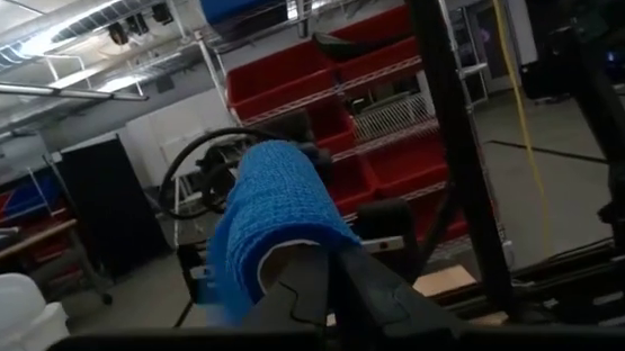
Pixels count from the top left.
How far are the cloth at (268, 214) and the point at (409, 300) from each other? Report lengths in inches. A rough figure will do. ~2 in
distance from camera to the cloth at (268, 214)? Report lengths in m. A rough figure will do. ~0.10 m
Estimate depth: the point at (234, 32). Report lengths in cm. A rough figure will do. ~191 cm
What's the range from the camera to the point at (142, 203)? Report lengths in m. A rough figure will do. ~4.39 m
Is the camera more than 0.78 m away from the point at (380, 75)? yes
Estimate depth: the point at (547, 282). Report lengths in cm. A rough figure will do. ~61 cm
